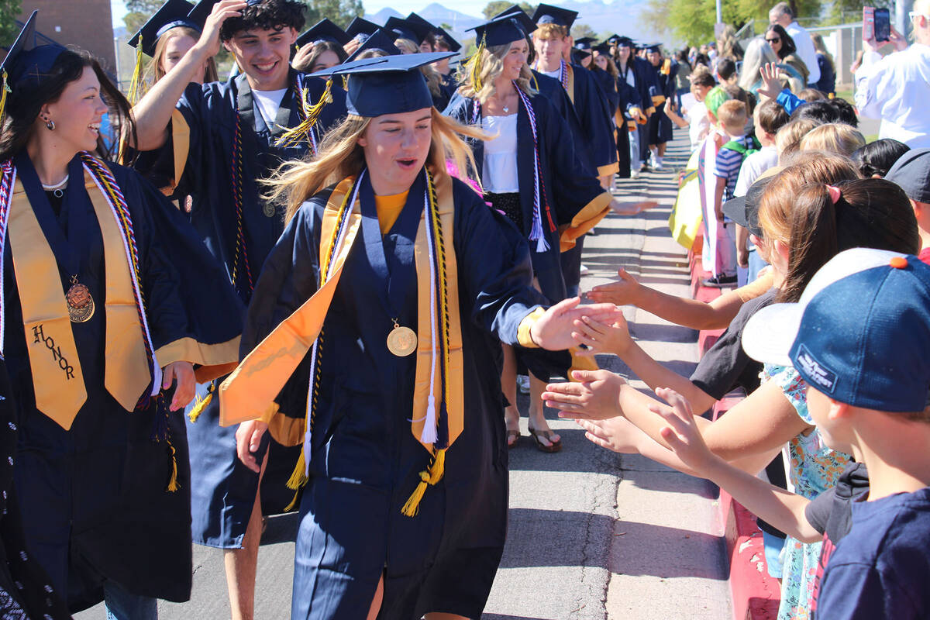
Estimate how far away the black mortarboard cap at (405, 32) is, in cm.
835.9
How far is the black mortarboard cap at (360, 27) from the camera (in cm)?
698.4
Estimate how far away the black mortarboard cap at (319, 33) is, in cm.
605.9
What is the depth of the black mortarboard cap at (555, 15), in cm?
730.9
